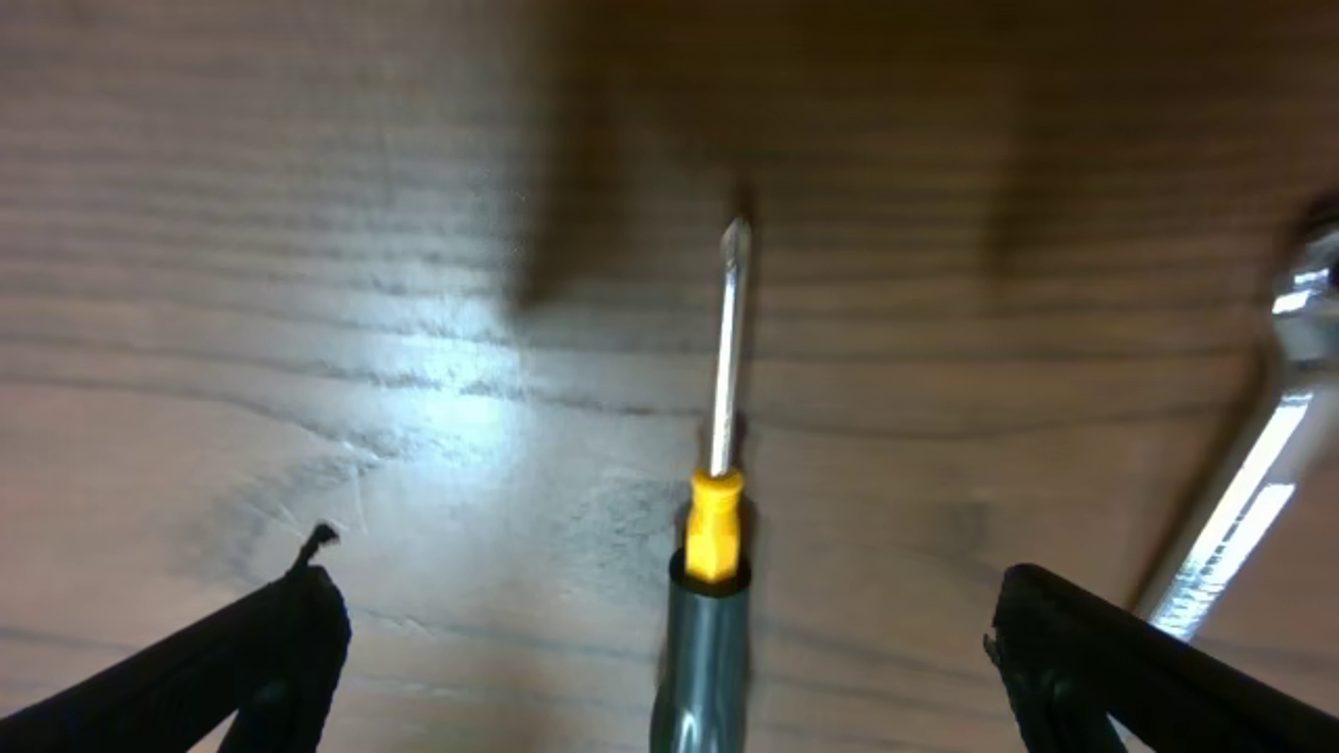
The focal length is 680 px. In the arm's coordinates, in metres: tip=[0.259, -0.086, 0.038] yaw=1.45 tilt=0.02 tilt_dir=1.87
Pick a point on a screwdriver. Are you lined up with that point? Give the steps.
Screwdriver: at (699, 697)
Where the gripper would land: (660, 438)
Gap right in the picture ≈ 0.009 m
Gap up in the picture ≈ -0.056 m
Picture right, in the arm's axes = (cos(yaw), sin(yaw)) = (cos(1.45), sin(1.45)) = (0.121, 0.993)
Picture up, in the arm's axes = (-sin(yaw), cos(yaw)) = (-0.993, 0.121)
Move = gap right × picture right + gap up × picture up = 0.009 × (0.121, 0.993) + (-0.056) × (-0.993, 0.121) = (0.057, 0.002) m
Target = tip + move = (0.259, -0.086) + (0.057, 0.002) = (0.316, -0.084) m
Distance to move = √(0.057² + 0.002²) = 0.057 m
Lined up (within 0.02 m)? 0.057 ≥ 0.02, so no
